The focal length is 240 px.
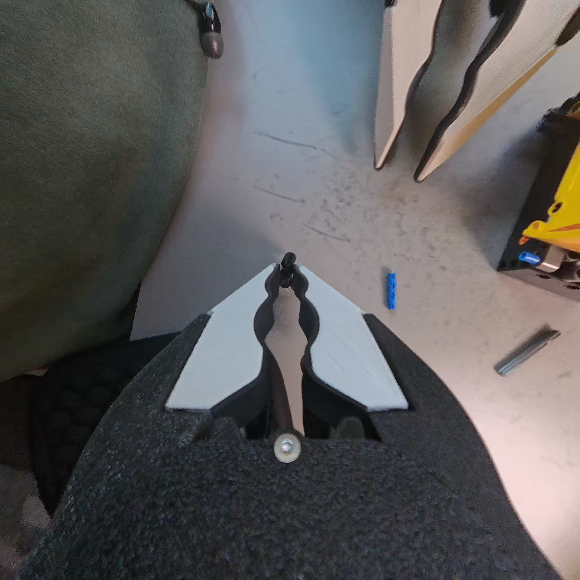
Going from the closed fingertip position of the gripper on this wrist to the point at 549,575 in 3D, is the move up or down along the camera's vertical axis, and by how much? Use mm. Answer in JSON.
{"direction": "down", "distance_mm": 61}

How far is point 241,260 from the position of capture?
17.3cm

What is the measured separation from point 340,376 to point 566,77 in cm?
23.9

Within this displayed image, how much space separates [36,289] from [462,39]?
11.72 inches

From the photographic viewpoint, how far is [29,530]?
984mm

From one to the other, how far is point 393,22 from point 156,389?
16.8 centimetres

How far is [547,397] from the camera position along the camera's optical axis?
0.16 m

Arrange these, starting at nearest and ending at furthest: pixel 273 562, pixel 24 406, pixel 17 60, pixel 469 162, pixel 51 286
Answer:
pixel 273 562 < pixel 17 60 < pixel 51 286 < pixel 469 162 < pixel 24 406

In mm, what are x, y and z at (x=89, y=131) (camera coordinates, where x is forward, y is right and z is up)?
(111, -91, 72)

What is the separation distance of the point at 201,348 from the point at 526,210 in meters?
0.20

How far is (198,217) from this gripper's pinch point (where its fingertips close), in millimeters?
79

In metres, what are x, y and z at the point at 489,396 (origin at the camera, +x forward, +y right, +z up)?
(0.160, 0.131, -0.070)

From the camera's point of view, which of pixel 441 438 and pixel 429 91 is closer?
pixel 441 438

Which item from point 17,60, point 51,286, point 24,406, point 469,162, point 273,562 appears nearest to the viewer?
point 273,562

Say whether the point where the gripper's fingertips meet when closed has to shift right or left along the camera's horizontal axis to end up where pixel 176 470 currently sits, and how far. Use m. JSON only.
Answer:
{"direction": "left", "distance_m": 0.022}

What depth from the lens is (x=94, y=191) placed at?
125mm

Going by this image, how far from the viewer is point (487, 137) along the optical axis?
158 mm

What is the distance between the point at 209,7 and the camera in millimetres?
134

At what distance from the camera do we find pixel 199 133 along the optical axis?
174 millimetres

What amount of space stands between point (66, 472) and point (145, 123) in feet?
0.74

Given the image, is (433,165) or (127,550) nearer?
(127,550)

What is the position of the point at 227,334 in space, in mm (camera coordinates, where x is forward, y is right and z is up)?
(86, -22, -16)

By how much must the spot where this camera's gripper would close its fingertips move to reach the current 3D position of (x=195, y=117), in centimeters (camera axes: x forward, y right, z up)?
(0.3, -6.0, 9.6)

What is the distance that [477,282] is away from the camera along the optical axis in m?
0.16

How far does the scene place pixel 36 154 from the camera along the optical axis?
0.10 meters

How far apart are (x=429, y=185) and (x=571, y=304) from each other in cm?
11.7

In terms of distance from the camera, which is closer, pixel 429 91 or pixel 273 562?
pixel 273 562
